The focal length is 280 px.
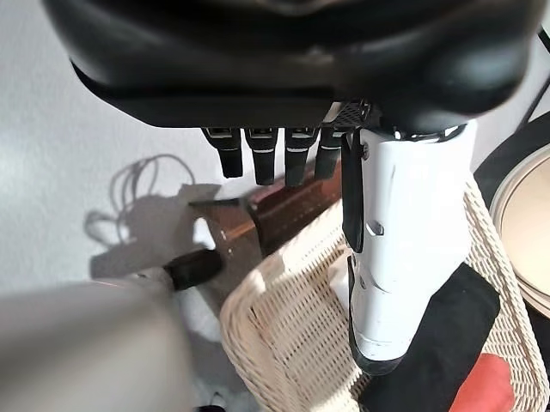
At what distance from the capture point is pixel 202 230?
0.615 meters

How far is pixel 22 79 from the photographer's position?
1.758 ft

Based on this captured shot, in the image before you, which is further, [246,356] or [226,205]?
[226,205]

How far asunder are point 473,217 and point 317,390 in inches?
9.92

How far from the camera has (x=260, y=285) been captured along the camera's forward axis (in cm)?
21.6

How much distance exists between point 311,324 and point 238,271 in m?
0.371

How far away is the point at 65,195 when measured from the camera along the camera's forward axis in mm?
534

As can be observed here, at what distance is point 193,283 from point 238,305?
0.413 meters

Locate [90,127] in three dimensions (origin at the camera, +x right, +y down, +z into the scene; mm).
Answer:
(-391, -151, 565)

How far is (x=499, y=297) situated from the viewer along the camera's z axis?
34.7 cm

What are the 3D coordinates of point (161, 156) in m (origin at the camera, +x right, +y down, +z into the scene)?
(-0.263, -0.098, 0.605)

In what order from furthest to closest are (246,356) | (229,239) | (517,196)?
(229,239)
(517,196)
(246,356)

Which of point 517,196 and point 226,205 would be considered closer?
point 517,196

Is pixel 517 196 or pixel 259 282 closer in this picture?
pixel 259 282

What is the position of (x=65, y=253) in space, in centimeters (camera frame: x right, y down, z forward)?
(-40.9, 9.9, 52.2)

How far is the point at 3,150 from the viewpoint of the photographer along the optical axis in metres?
0.510

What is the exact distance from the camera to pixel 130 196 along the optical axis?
22.55 inches

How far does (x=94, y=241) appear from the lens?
541mm

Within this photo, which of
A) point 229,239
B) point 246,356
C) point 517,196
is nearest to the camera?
point 246,356

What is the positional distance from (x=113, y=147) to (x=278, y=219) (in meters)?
0.473

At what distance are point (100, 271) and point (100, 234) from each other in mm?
72

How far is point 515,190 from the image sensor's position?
0.457m

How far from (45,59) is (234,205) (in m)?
0.477
